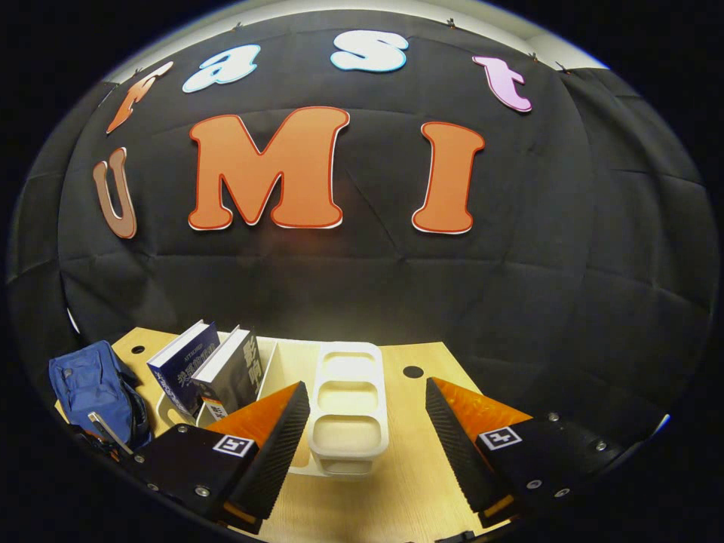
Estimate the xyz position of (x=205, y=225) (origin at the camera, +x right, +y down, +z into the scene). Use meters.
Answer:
(-0.339, -0.118, 0.439)

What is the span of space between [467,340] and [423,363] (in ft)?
0.668

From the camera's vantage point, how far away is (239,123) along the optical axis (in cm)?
35.8

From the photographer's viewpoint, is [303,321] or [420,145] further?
[303,321]

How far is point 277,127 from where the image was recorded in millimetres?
378

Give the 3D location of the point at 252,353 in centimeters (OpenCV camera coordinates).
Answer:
(-16.2, 13.6, 31.2)

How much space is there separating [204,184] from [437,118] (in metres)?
0.523

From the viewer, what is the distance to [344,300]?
58.1cm

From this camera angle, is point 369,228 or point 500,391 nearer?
point 369,228

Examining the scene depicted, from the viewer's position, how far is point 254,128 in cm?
37.0

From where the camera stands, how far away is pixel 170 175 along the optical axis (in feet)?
1.231

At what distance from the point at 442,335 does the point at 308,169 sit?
615 mm

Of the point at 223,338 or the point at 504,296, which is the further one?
the point at 504,296

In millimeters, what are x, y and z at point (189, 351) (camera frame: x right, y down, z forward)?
(-240, 124, 257)

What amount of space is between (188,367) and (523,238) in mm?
800

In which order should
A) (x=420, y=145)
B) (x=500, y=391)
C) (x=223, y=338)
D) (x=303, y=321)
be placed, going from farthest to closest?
1. (x=500, y=391)
2. (x=303, y=321)
3. (x=420, y=145)
4. (x=223, y=338)

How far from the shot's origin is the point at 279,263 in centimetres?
51.3

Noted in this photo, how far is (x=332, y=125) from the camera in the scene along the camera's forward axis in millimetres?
391

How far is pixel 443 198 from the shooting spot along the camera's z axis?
49.1 centimetres

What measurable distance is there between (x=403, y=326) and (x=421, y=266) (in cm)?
20.6

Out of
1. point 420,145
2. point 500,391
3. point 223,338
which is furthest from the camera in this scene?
point 500,391

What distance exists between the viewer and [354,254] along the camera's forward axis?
20.67 inches

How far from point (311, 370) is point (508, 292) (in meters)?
0.588
